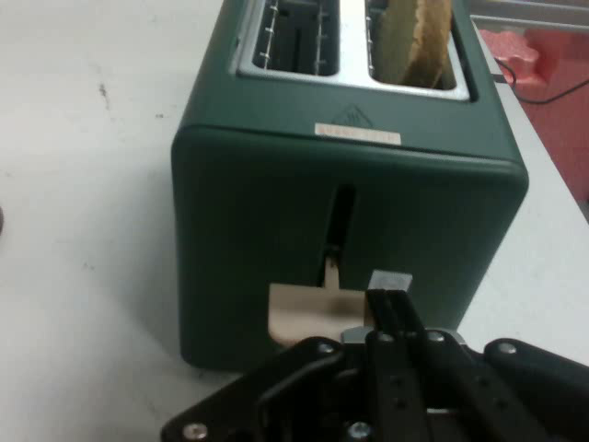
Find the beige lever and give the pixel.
(x=313, y=314)

